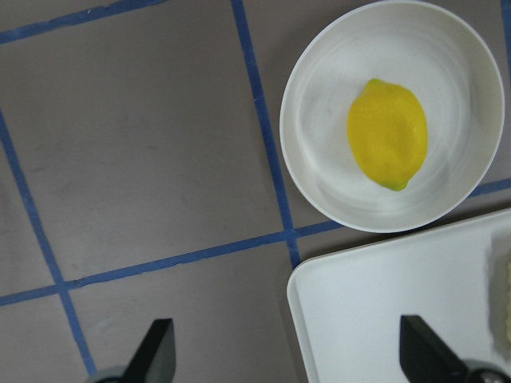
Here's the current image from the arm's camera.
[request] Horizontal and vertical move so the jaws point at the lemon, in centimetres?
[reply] 9.0 centimetres to the right and 9.4 centimetres up, roughly.
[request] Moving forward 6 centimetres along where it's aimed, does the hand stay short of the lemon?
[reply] Yep.
